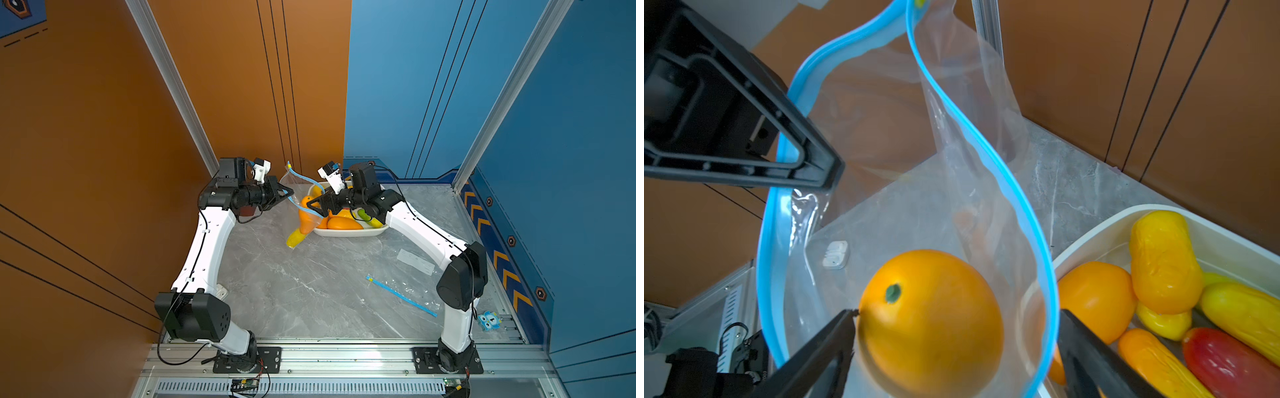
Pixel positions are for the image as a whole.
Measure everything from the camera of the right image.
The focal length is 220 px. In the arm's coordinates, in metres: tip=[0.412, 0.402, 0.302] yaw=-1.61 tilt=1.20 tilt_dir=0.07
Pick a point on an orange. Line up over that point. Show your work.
Orange: pixel (930, 323)
Going straight down, the gripper lands at: (956, 321)
Gap right in the image ≈ -0.008 m
Gap up in the image ≈ -0.003 m
Image right, in the arm's axes = (cos(yaw), sin(yaw)) = (cos(-1.61), sin(-1.61)) = (-0.039, -0.999)
Image up, in the arm's axes = (-sin(yaw), cos(yaw)) = (0.999, -0.039)
Move = gap right * image right + gap up * image up = -0.008 * (-0.039, -0.999) + (-0.003) * (0.999, -0.039) = (-0.003, 0.008) m
Target = tip + move = (0.412, 0.402) + (-0.003, 0.008) = (0.409, 0.410) m
Distance to move = sqrt((-0.003)^2 + 0.008^2) = 0.009 m
Lined up before moving (within 0.02 m)? 0.009 < 0.02, so yes
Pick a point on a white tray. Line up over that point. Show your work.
White tray: pixel (1125, 220)
Going straight down, the gripper lands at: (956, 321)
Gap right in the image ≈ 0.182 m
Gap up in the image ≈ 0.152 m
Image right, in the arm's axes = (cos(yaw), sin(yaw)) = (cos(-1.61), sin(-1.61)) = (-0.039, -0.999)
Image up, in the arm's axes = (-sin(yaw), cos(yaw)) = (0.999, -0.039)
Move = gap right * image right + gap up * image up = 0.182 * (-0.039, -0.999) + 0.152 * (0.999, -0.039) = (0.145, -0.188) m
Target = tip + move = (0.412, 0.402) + (0.145, -0.188) = (0.557, 0.214) m
Distance to move = sqrt(0.145^2 + (-0.188)^2) = 0.237 m
Lined up before moving (within 0.02 m)? 0.237 >= 0.02, so no
